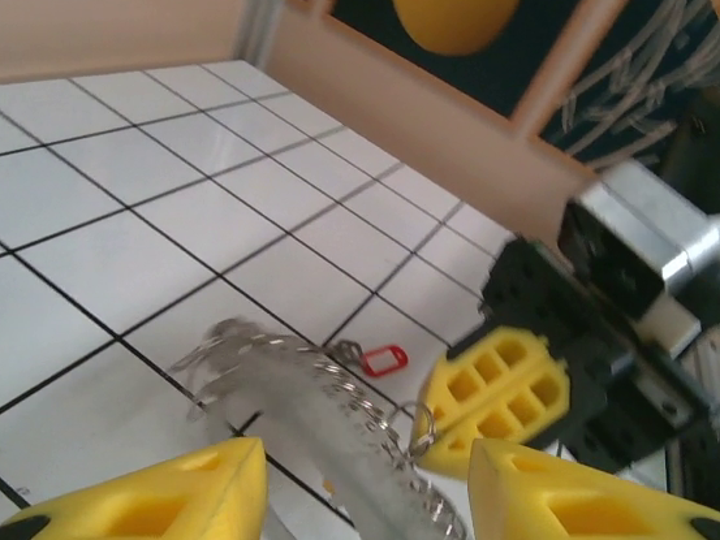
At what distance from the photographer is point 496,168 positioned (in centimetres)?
73.0

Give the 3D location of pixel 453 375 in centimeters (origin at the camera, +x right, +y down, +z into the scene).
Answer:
(3.6, 4.1, 19.9)

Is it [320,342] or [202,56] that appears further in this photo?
[202,56]

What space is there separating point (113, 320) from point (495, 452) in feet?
1.03

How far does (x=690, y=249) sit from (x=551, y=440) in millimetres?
81

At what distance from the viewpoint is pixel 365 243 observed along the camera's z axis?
1.742 feet

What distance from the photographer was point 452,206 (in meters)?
0.69

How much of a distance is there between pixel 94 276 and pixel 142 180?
0.439 feet

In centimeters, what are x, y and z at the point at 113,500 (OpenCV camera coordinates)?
(-3.4, 3.2, 7.0)

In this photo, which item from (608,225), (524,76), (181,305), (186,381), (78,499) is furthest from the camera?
(524,76)

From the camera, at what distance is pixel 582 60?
63.8 cm

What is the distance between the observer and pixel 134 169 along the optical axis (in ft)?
1.54

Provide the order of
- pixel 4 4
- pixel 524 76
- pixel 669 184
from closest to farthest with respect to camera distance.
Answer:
pixel 669 184 → pixel 4 4 → pixel 524 76

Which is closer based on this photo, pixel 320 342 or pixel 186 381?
pixel 186 381

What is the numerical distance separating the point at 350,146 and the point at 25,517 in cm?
66.8

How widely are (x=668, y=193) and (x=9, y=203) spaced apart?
418mm

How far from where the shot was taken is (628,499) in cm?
6.9

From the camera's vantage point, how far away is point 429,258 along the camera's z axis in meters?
0.56

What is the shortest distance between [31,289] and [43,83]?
28.9cm

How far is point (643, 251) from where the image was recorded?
0.15m

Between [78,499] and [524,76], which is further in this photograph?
[524,76]

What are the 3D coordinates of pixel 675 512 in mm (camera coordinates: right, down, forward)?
(40, 31, 65)

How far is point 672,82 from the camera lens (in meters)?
0.60
